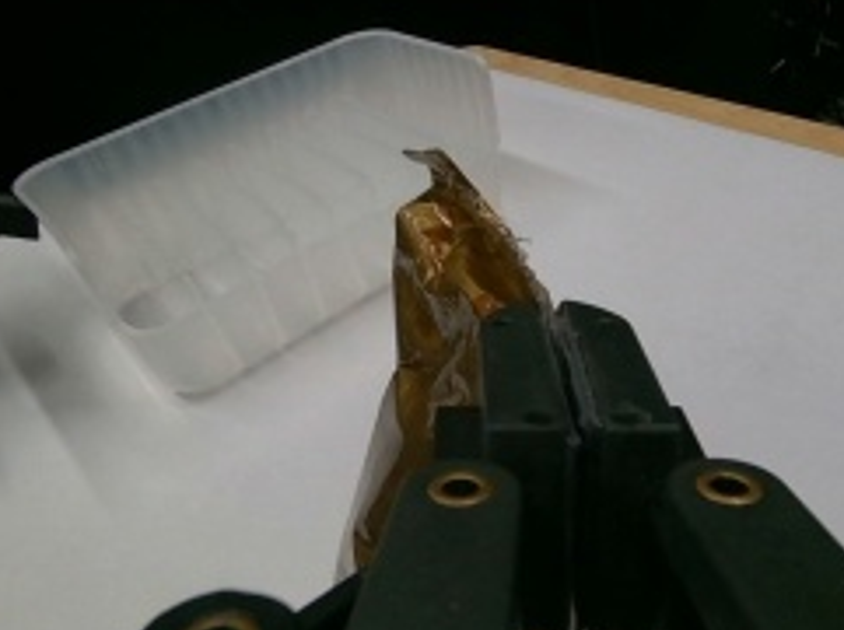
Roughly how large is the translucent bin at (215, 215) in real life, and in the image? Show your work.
Real span ~ 25.0 cm
Opposite edges: (94, 292), (488, 95)
Apparent span = sqrt((488 - 94)**2 + (292 - 95)**2) = 441 px
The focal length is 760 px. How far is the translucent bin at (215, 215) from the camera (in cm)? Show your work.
Distance from the camera = focal length * real span / apparent span = 760 * 25.0 / 441 = 43.1 cm
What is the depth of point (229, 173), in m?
0.46
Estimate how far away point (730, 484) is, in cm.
7.1
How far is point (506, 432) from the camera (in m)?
0.08
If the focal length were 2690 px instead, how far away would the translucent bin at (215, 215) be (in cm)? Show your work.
Distance from the camera = focal length * real span / apparent span = 2690 * 25.0 / 441 = 152.5 cm
